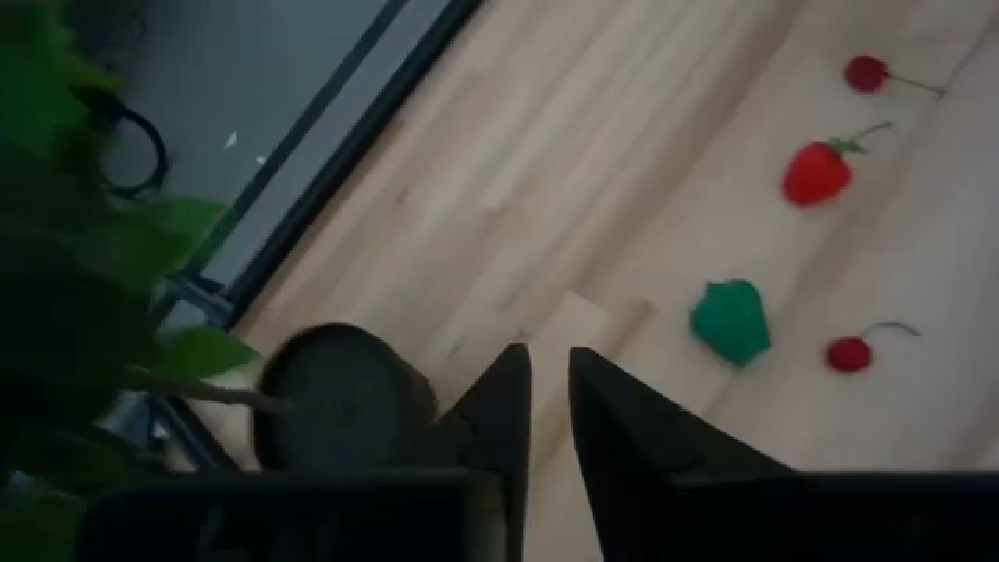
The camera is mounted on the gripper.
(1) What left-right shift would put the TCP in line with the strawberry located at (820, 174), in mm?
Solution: right by 212 mm
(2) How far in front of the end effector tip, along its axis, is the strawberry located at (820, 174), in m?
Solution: approx. 0.263 m
